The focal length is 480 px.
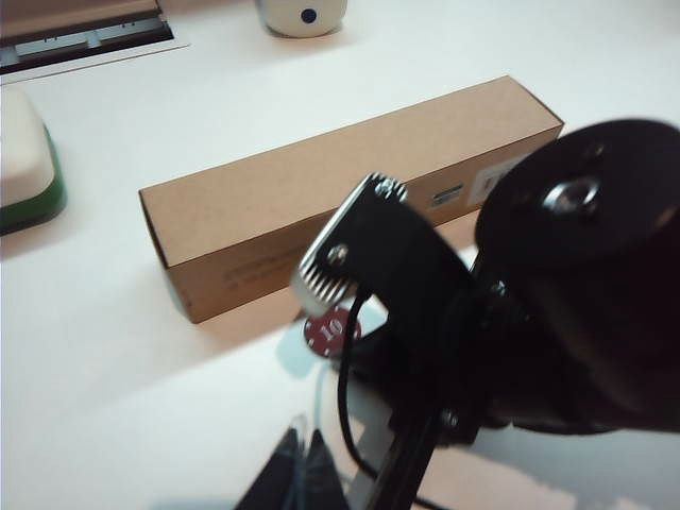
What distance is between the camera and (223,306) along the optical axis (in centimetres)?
32.0

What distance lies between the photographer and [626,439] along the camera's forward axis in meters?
0.295

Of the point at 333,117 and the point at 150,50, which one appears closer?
the point at 333,117

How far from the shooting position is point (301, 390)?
0.986ft

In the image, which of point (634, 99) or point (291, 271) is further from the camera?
point (634, 99)

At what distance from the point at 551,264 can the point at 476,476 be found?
198 mm

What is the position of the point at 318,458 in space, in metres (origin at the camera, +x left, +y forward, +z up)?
(0.006, 0.087, -0.037)

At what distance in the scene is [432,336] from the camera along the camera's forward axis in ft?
0.684

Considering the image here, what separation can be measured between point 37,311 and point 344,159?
227mm

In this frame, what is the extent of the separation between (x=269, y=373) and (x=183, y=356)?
0.185 feet

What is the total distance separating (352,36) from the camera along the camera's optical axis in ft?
1.668

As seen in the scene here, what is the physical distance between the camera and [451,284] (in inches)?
8.59

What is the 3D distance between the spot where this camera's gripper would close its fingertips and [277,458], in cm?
0.9

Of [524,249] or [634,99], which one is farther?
[634,99]

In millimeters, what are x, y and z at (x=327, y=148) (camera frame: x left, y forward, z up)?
(14, 325, 73)

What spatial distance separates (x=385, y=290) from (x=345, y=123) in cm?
27.1

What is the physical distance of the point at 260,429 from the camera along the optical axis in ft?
0.941

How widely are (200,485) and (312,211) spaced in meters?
0.167

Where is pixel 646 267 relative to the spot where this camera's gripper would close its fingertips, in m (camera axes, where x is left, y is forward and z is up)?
(-0.079, 0.019, 0.035)

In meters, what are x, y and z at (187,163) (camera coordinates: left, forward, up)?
(0.133, 0.399, 0.077)

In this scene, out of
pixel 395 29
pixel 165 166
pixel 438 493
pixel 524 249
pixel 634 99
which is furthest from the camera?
pixel 395 29

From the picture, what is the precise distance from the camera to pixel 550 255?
0.419ft

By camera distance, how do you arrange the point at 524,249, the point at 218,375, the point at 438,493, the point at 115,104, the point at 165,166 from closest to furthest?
the point at 524,249 < the point at 438,493 < the point at 218,375 < the point at 165,166 < the point at 115,104

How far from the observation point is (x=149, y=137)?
41.3 cm

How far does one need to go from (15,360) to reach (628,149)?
1.130 feet

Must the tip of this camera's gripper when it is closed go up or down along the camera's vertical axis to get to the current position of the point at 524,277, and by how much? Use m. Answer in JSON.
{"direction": "up", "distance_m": 0.032}

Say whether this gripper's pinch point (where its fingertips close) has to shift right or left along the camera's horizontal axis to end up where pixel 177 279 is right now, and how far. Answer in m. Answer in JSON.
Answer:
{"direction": "left", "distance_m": 0.089}
